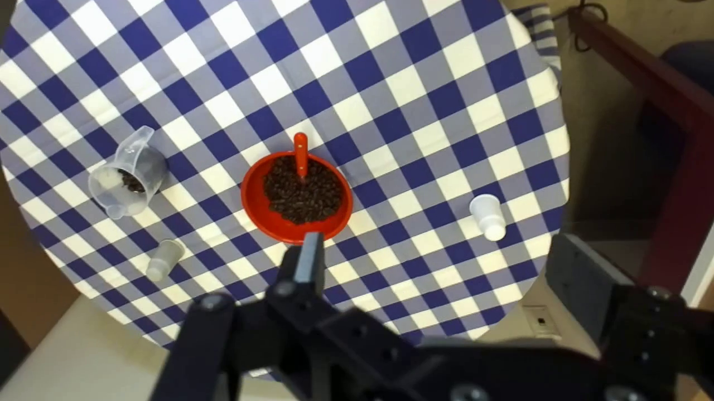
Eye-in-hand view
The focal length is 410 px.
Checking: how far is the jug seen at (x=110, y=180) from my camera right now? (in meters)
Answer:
Around 0.61 m.
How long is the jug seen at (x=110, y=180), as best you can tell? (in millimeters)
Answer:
around 111 mm
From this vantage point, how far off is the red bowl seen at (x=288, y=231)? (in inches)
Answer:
The camera is 25 in from the red bowl seen at (x=288, y=231).
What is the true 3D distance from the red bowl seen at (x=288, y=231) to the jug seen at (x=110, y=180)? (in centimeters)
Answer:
Just about 27 cm.
